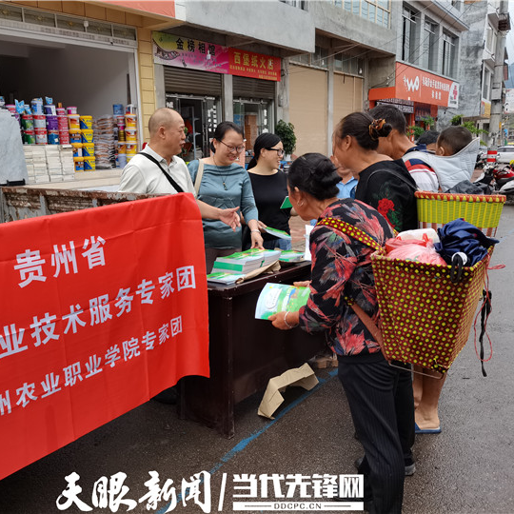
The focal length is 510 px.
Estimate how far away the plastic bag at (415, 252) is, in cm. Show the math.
Edge pixels: (385, 256), (445, 263)
Real size ≈ 21.7 cm
Size in pixels = sqrt((445 - 385)^2 + (263 - 256)^2) = 60 px
Depth = focal length * real size / size in pixels = 510 * 21.7 / 60 = 184.4 cm
